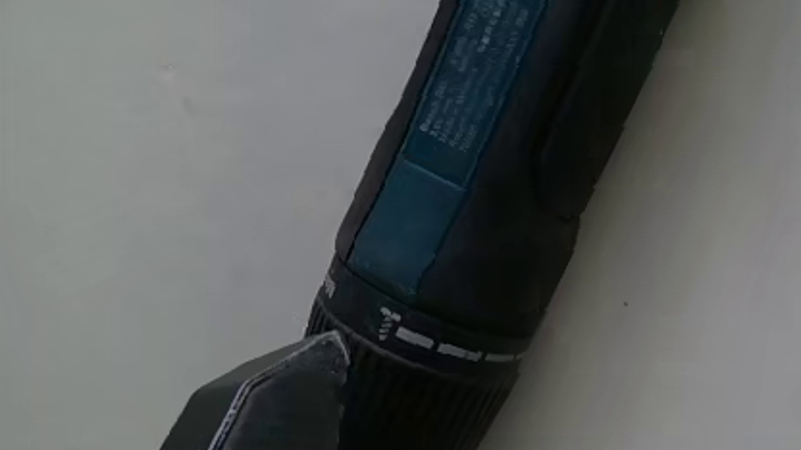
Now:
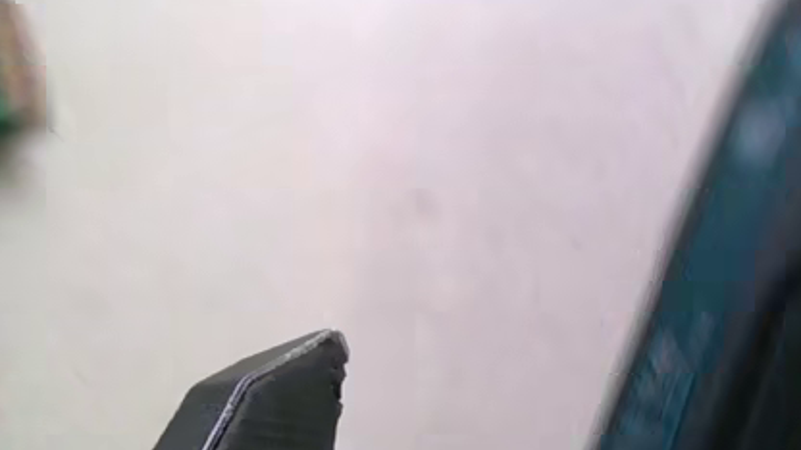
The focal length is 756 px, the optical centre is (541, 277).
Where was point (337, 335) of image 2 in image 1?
moved
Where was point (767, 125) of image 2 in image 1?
out of view
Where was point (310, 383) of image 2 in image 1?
on the gripper
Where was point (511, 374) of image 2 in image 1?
out of view
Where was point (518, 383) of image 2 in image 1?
out of view
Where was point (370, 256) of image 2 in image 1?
out of view
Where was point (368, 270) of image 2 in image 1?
out of view
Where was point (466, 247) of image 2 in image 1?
out of view
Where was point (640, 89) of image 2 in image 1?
out of view
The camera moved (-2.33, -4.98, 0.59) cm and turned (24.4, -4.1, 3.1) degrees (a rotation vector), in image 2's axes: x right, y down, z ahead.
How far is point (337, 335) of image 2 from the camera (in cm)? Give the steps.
Same point in image 1: it moved, so can't triangulate
Depth ≈ 10.4 cm
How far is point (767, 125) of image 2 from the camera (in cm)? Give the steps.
Same point in image 1: out of view, so can't triangulate
Depth ≈ 12.1 cm
